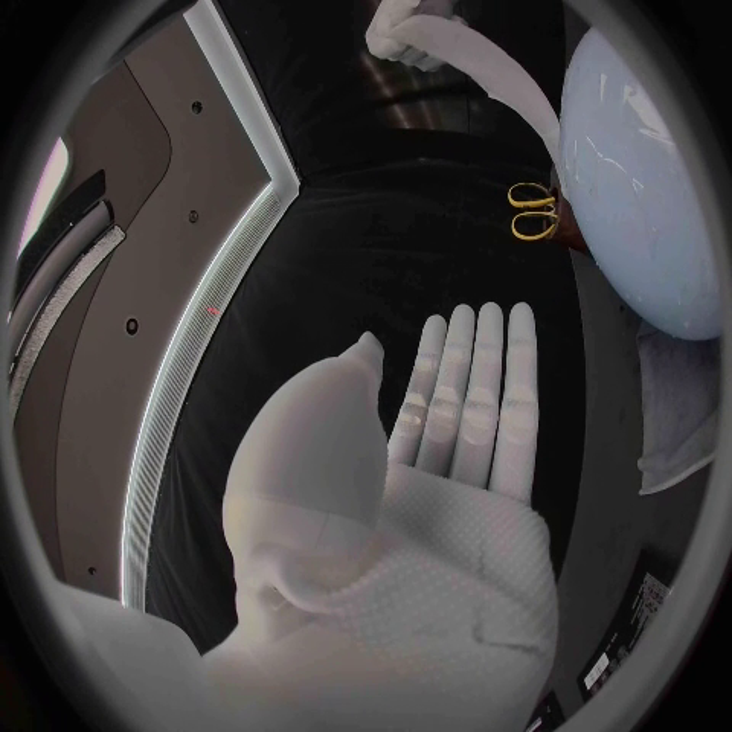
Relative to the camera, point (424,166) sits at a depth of 92.4 cm.
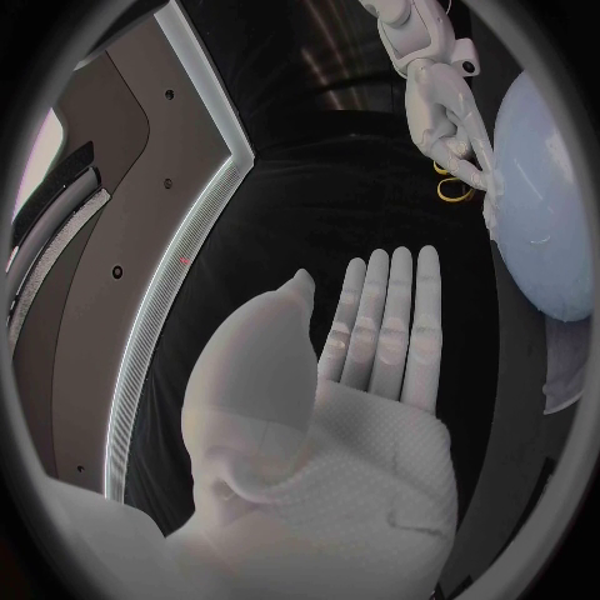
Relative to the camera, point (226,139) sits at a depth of 109.2 cm.
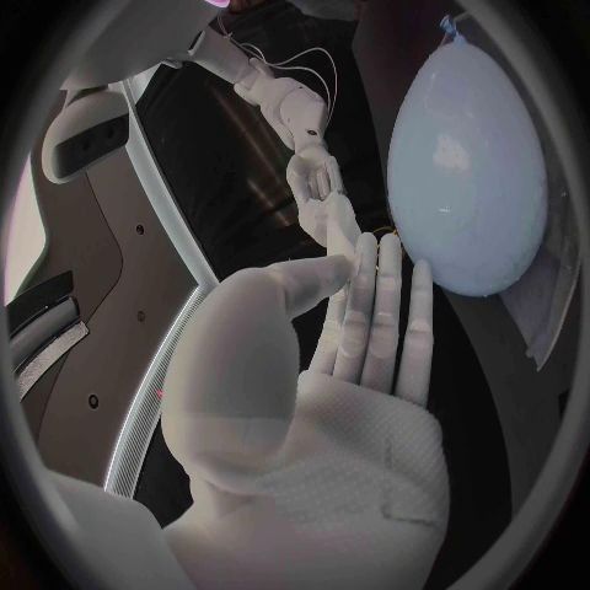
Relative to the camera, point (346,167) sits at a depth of 95.4 cm.
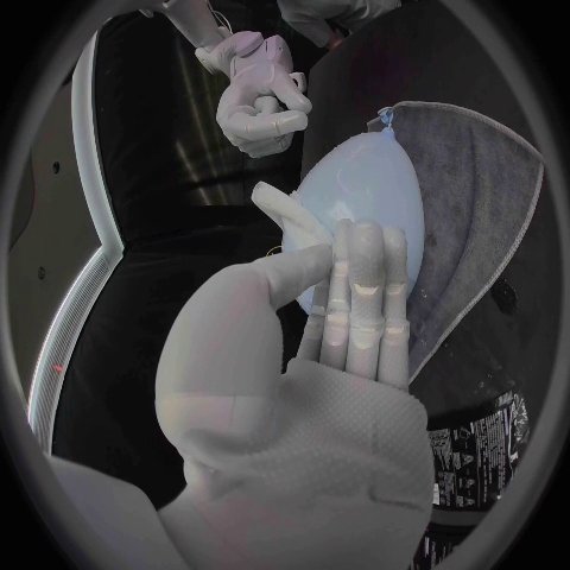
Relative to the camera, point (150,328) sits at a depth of 70.0 cm.
